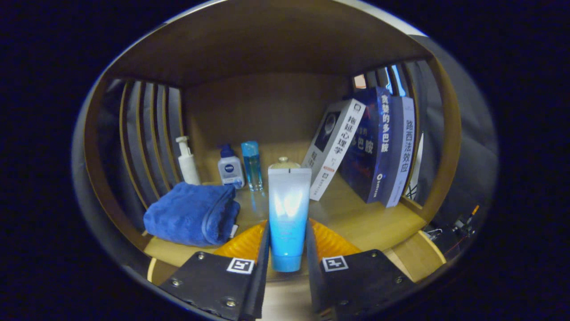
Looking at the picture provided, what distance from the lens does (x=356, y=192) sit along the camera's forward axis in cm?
32.4

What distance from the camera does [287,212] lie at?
0.123 m

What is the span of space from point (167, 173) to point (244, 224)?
9.00 inches

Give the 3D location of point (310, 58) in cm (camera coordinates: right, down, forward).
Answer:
(5.2, -29.3, 24.9)

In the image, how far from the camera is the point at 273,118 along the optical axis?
15.44 inches

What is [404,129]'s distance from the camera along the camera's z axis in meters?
0.187

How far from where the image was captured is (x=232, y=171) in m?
0.351

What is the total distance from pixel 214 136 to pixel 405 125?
464 millimetres

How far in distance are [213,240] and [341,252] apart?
17.2 centimetres

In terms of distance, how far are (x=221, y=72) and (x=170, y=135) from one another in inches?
8.95

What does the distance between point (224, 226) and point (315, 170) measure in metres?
0.219

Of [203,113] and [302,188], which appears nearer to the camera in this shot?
[302,188]

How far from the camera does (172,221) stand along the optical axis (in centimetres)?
15.4

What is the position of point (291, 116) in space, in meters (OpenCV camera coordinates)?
(0.009, -0.166, 0.398)

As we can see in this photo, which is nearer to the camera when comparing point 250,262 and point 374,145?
point 250,262

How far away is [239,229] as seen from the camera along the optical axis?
22.6 centimetres

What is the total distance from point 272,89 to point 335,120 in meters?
0.212

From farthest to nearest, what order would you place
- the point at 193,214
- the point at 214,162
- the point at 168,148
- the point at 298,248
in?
the point at 214,162, the point at 168,148, the point at 193,214, the point at 298,248

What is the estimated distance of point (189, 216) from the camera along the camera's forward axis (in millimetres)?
170

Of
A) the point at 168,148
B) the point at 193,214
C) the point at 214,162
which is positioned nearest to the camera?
the point at 193,214

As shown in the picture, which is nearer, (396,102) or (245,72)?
(396,102)

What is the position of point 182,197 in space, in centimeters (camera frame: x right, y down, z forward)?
(-19.9, 6.8, 21.7)

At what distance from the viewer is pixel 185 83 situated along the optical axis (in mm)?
268
